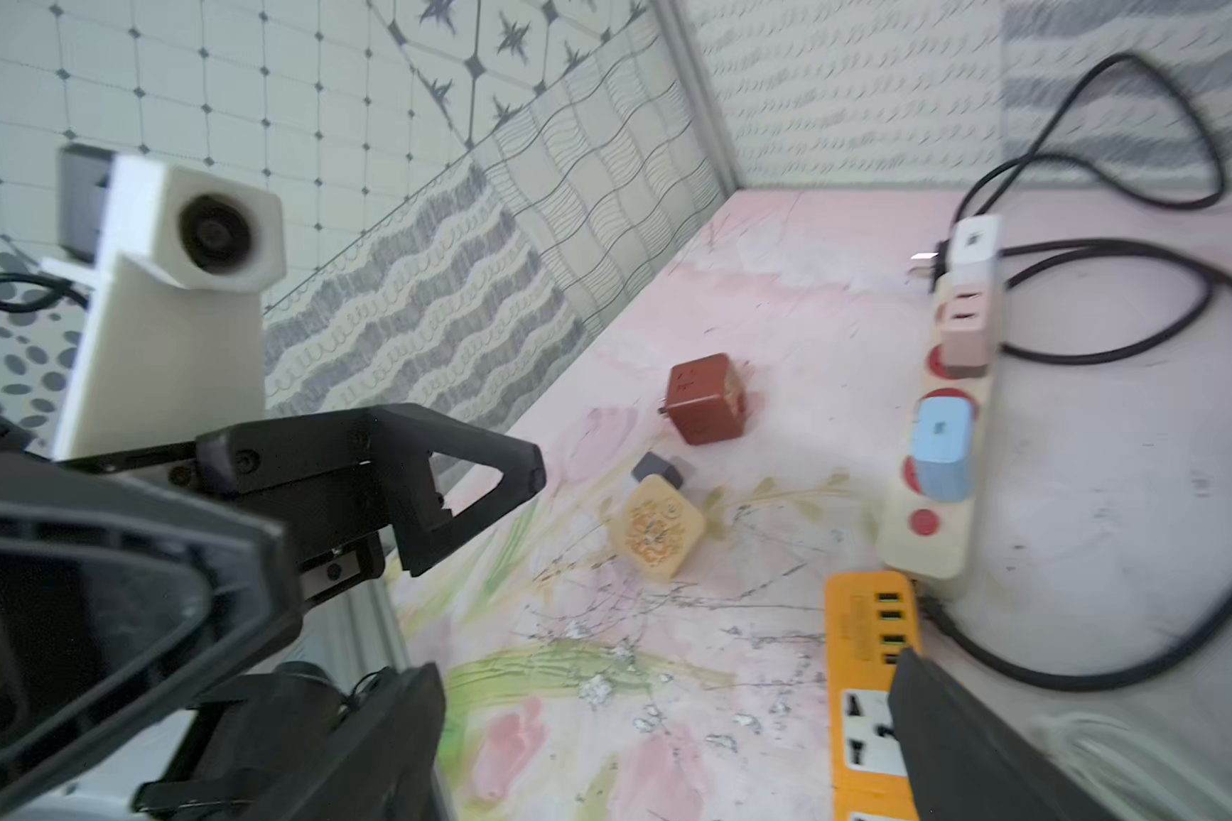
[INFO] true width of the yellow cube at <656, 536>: 6 cm
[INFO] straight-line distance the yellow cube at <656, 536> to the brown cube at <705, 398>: 12 cm
